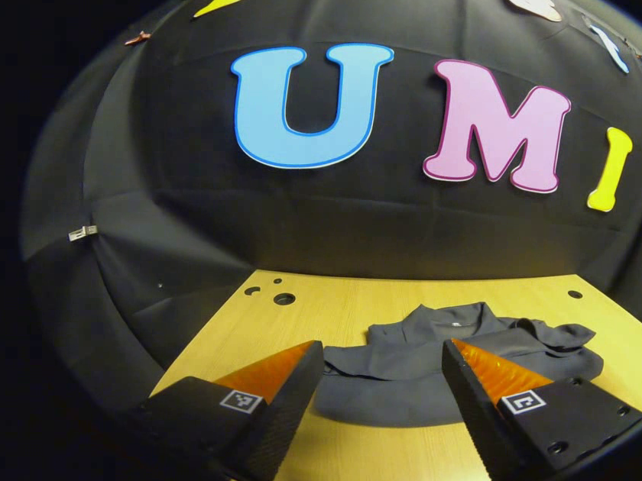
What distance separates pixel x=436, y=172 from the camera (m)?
0.443 m
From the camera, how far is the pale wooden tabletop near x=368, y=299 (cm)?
55.6 cm
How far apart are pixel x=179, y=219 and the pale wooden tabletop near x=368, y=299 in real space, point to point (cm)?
56.1 cm
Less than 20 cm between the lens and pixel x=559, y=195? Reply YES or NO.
NO
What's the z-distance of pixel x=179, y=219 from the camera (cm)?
60.4 cm
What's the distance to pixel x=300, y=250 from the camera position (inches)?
24.5 in
